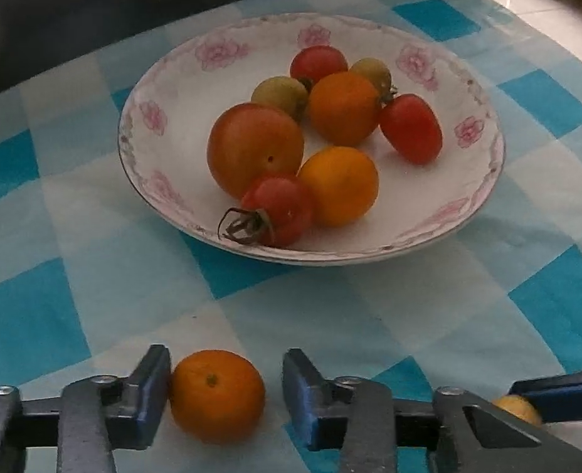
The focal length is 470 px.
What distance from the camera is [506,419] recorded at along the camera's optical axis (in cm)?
8.3

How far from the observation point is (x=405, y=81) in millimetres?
247

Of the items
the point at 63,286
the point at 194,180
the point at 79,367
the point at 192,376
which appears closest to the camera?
the point at 192,376

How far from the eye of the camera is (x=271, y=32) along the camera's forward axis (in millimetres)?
257

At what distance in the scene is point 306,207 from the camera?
170 mm

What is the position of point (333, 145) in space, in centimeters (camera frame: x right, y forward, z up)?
(2.1, 22.3, 4.4)

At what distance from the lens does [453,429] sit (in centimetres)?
8.0

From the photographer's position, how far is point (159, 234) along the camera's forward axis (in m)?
0.200

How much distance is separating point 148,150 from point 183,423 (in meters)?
0.123

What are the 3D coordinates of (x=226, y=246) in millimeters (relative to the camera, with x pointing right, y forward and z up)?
(-22, 158, -3)

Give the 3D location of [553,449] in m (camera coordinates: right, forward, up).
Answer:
(0.048, 0.067, -0.036)

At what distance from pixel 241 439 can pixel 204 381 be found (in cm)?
3.2

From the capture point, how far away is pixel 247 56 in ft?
0.839

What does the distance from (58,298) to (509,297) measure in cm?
19.1

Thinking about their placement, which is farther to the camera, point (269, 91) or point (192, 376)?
point (269, 91)

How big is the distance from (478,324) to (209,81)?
18.2 cm

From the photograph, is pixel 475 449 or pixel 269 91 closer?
pixel 475 449

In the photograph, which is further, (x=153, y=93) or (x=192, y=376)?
(x=153, y=93)

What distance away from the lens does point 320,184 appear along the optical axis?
17.7cm

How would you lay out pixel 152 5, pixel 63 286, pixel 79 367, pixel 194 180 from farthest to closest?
pixel 152 5
pixel 194 180
pixel 63 286
pixel 79 367

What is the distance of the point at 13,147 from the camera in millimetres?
238

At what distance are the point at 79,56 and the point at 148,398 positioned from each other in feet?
0.868

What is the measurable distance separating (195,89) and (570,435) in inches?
9.46
